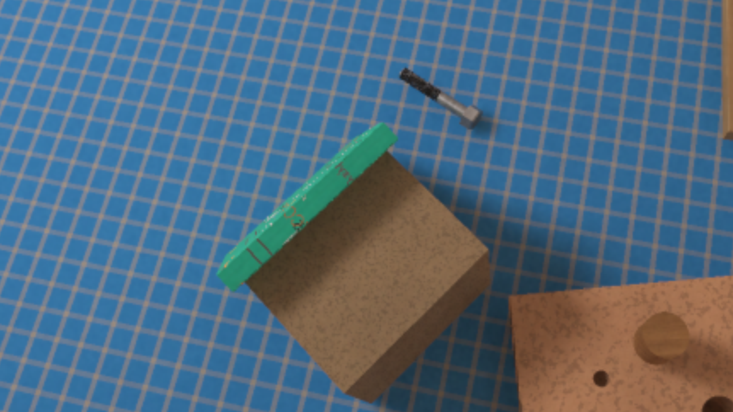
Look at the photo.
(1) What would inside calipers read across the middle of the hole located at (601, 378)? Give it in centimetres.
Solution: ~0.6 cm
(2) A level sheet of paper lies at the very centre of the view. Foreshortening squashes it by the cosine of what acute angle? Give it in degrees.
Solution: ~18 deg
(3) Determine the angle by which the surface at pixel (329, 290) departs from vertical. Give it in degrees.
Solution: ~90 deg
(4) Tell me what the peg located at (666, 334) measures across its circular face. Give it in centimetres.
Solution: ~1.6 cm
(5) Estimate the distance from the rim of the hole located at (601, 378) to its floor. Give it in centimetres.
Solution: ~0.8 cm
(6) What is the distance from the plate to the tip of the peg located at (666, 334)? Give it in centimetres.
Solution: ~2.3 cm
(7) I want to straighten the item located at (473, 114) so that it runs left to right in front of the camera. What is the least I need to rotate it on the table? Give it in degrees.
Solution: ~38 deg
